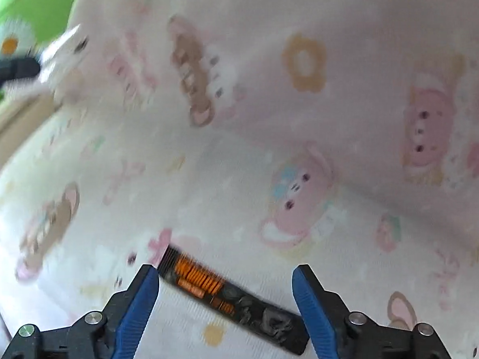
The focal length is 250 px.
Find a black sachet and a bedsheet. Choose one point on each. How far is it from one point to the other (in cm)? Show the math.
Black sachet: at (232, 299), depth ≈ 13.7 cm
Bedsheet: at (368, 133), depth ≈ 12.4 cm
Gap across the image ≈ 12.4 cm
Depth gap = 13.7 − 12.4 = 1.3 cm
Straight-line distance = √(gap across the image² + depth gap²) = √(12.4² + 1.3²) = 12.5 cm
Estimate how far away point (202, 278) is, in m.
0.144
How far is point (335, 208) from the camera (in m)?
0.160
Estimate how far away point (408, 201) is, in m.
0.137
